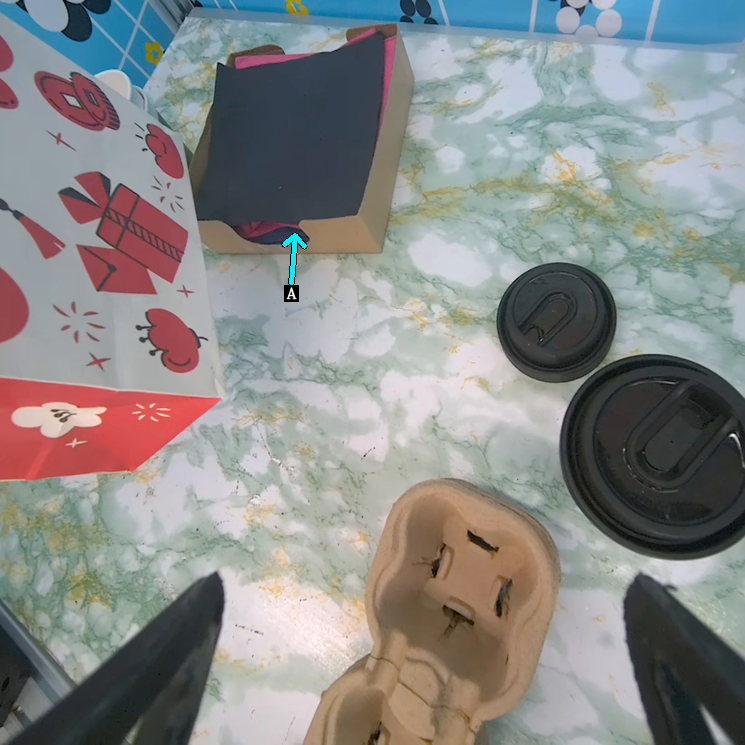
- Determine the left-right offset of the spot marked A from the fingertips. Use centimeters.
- Looks like 11.3 centimeters left.
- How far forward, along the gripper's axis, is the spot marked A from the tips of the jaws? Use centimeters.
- Approximately 34.5 centimeters.
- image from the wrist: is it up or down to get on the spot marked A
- Up.
